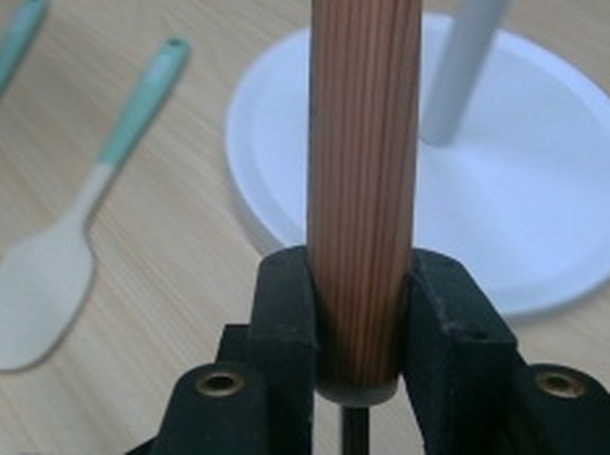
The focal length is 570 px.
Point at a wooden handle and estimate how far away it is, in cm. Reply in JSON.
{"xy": [365, 37], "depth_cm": 8.2}
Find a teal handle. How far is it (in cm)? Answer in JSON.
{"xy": [166, 69], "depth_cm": 30.7}
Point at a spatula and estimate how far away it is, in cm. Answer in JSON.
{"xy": [19, 317], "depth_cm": 22.6}
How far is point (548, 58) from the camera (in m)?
0.325
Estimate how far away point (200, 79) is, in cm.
31.5
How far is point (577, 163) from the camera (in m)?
0.279
